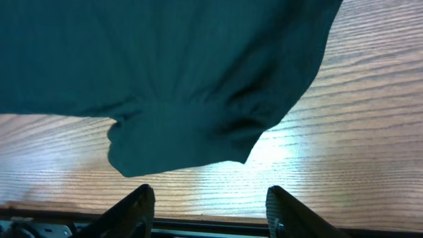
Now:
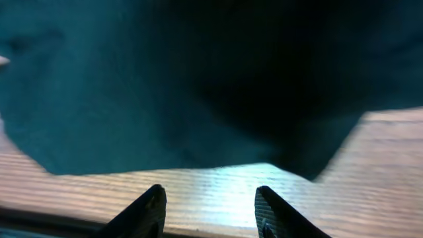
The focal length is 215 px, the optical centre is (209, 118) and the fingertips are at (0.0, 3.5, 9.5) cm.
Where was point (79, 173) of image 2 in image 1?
[141, 174]
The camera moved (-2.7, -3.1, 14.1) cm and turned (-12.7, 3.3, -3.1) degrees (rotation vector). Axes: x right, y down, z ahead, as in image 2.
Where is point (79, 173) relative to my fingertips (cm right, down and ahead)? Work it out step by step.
In image 1: (141, 174)
Lens distortion: small
Corrected for the turn = (141, 174) rotated by (12.7, -3.3, 3.1) degrees = (128, 122)
Parallax in y = 122 - 173 = -51 px
Pixels from centre = 122 - 118 = 4 px
Depth = (focal length * move down - pixels from centre * move ahead) / parallax = (215 * (-3.1) - 4 * 14.1) / (-51) = (-666.5 - 56.4) / (-51) = -722.9 / (-51) = 14.2 cm
Right of the camera = (x - centre x) * depth / focal length = (79 - 209) * 14.2 / 215 = -8.6 cm
Down from the camera = (y - centre y) * depth / focal length = (173 - 118) * 14.2 / 215 = 3.6 cm
Offset = (right, down, depth) - fingertips = (-8.6, 3.6, 14.2) - (0.0, 3.5, 9.5) = (-8.6, 0.1, 4.7) cm
Between the fingers? no
